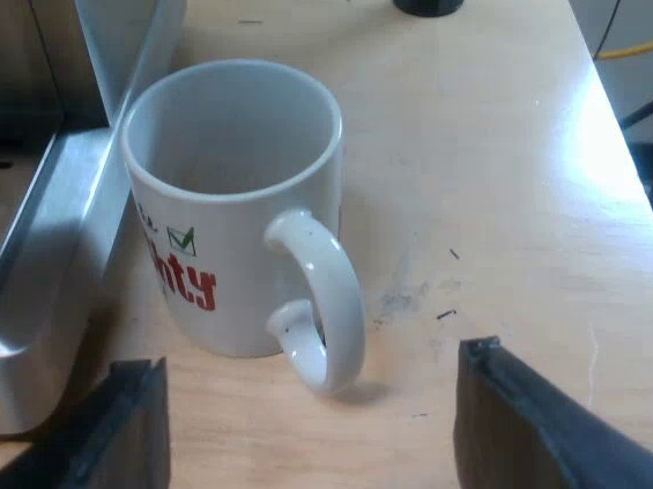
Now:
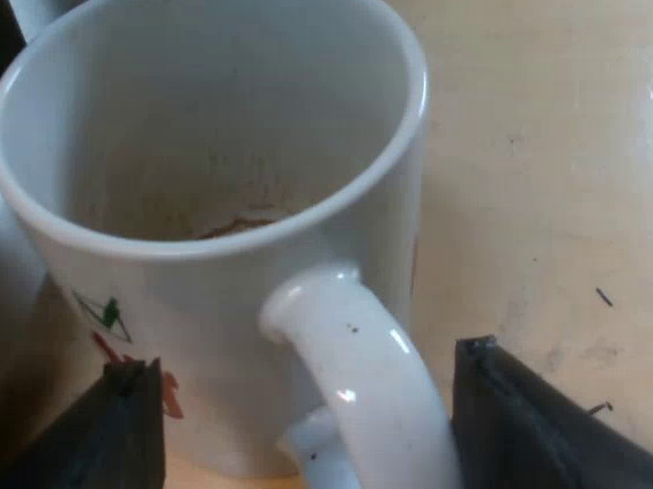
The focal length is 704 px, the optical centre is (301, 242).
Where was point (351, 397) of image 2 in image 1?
[312, 267]
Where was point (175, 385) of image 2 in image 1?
[214, 283]
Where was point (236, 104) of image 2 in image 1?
[235, 137]
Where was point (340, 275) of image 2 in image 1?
[302, 213]
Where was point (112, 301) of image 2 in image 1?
[191, 229]
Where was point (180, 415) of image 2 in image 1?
[213, 307]
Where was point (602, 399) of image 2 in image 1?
[450, 308]
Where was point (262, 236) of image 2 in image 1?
[266, 192]
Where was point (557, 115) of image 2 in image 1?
[431, 148]
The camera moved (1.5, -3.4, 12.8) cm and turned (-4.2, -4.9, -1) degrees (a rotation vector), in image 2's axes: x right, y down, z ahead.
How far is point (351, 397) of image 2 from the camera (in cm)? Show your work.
In image 1: (312, 267)
Lens distortion: small
With the camera's turn undone = (312, 267) rotated by (4.2, 4.9, 1) degrees = (372, 216)
Shift in y = 216 - 397 = -181 px
Pixels from centre = 216 - 242 = -26 px
Depth = (focal length × move down - pixels from centre × move ahead) / shift = (704 × (-3.4) - (-26) × 12.8) / (-181) = (-2393.6 - (-332.8)) / (-181) = -2060.8 / (-181) = 11.4 cm
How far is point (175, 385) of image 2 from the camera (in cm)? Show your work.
In image 1: (214, 283)
Lens distortion: small
With the camera's turn undone = (214, 283) rotated by (4.2, 4.9, 1) degrees = (274, 230)
Shift in y = 230 - 385 = -155 px
Pixels from centre = 230 - 242 = -12 px
Depth = (focal length × move down - pixels from centre × move ahead) / shift = (704 × (-3.4) - (-12) × 12.8) / (-155) = (-2393.6 - (-153.6)) / (-155) = -2240 / (-155) = 14.5 cm
